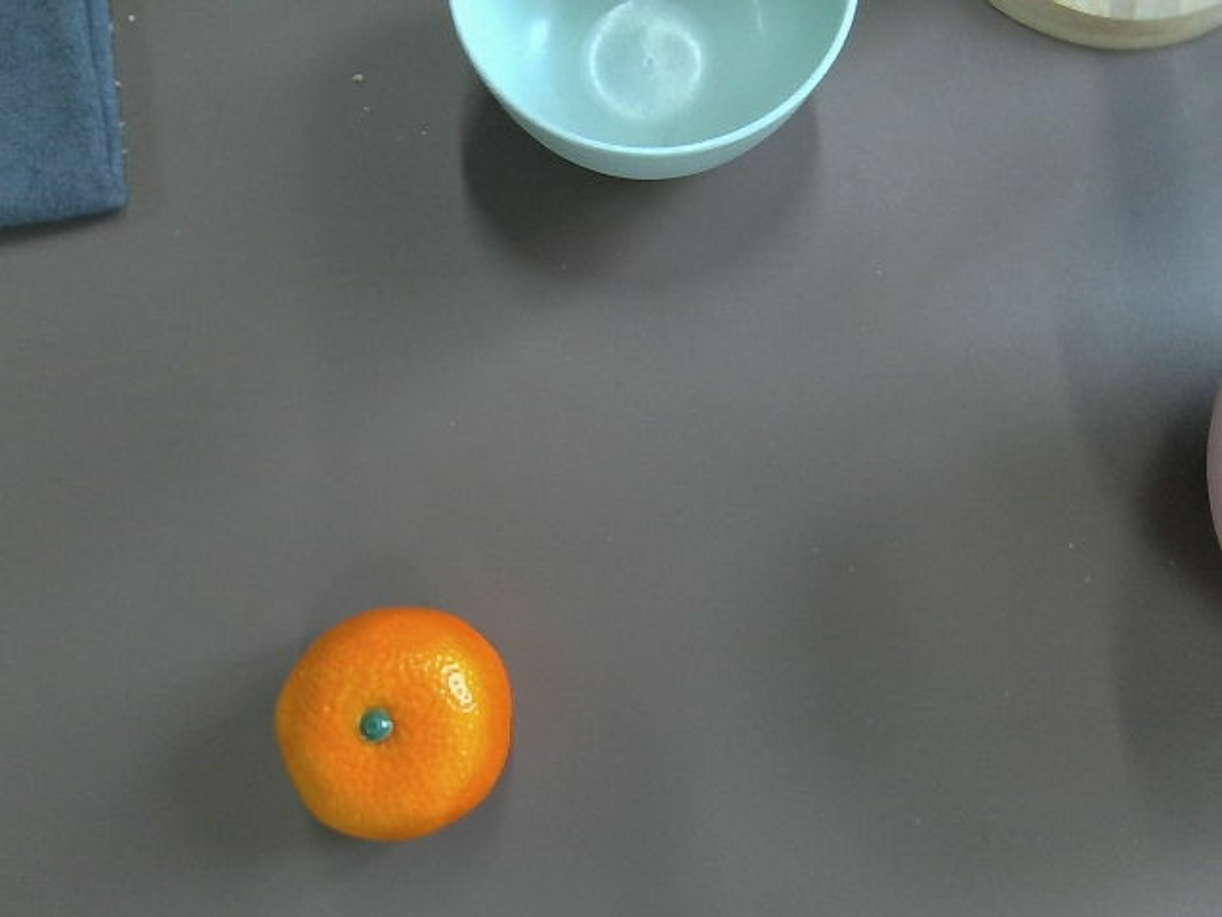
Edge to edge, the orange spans 71 mm.
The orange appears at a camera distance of 258 mm.
